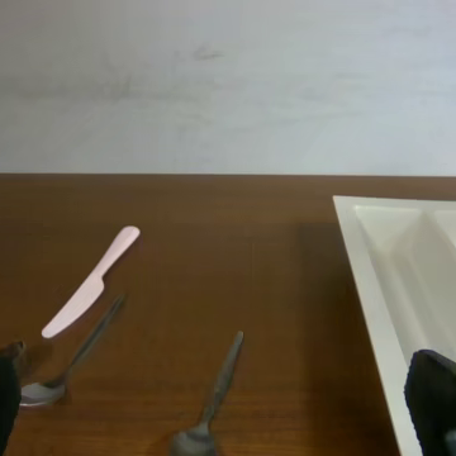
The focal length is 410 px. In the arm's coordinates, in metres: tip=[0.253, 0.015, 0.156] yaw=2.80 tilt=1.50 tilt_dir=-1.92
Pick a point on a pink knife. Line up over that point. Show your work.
Pink knife: at (91, 289)
Going straight down, the gripper lands: below the image
Error right in the image ≈ -0.115 m
Error up in the image ≈ 0.237 m
Image right, in the arm's axes = (cos(yaw), sin(yaw)) = (cos(2.80), sin(2.80)) = (-0.942, 0.335)
Image up, in the arm's axes = (-sin(yaw), cos(yaw)) = (-0.335, -0.942)
Move = error right × image right + error up × image up = -0.115 × (-0.942, 0.335) + 0.237 × (-0.335, -0.942) = (0.029, -0.262) m
New position = tip + move = (0.253, 0.015) + (0.029, -0.262) = (0.282, -0.247) m
Length of the move = √(0.029² + (-0.262)²) = 0.264 m
Lined up before moving (within 0.02 m)? 0.264 ≥ 0.02, so no
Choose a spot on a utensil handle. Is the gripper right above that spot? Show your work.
Utensil handle: at (128, 234)
Going straight down, the gripper lands: below the image
Error right in the image ≈ -0.097 m
Error up in the image ≈ 0.329 m
Image right, in the arm's axes = (cos(yaw), sin(yaw)) = (cos(2.80), sin(2.80)) = (-0.942, 0.335)
Image up, in the arm's axes = (-sin(yaw), cos(yaw)) = (-0.335, -0.942)
Move = error right × image right + error up × image up = -0.097 × (-0.942, 0.335) + 0.329 × (-0.335, -0.942) = (-0.019, -0.342) m
New position = tip + move = (0.253, 0.015) + (-0.019, -0.342) = (0.234, -0.327) m
Length of the move = √((-0.019)² + (-0.342)²) = 0.343 m
Lined up (within 0.02 m)? 0.343 ≥ 0.02, so no
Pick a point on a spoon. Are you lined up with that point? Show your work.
Spoon: at (186, 437)
Going straight down, the gripper lands: below the image
Error right in the image ≈ -0.018 m
Error up in the image ≈ 0.092 m
Image right, in the arm's axes = (cos(yaw), sin(yaw)) = (cos(2.80), sin(2.80)) = (-0.942, 0.335)
Image up, in the arm's axes = (-sin(yaw), cos(yaw)) = (-0.335, -0.942)
Move = error right × image right + error up × image up = -0.018 × (-0.942, 0.335) + 0.092 × (-0.335, -0.942) = (-0.014, -0.093) m
New position = tip + move = (0.253, 0.015) + (-0.014, -0.093) = (0.239, -0.078) m
Length of the move = √((-0.014)² + (-0.093)²) = 0.094 m
Lined up (within 0.02 m)? 0.094 ≥ 0.02, so no
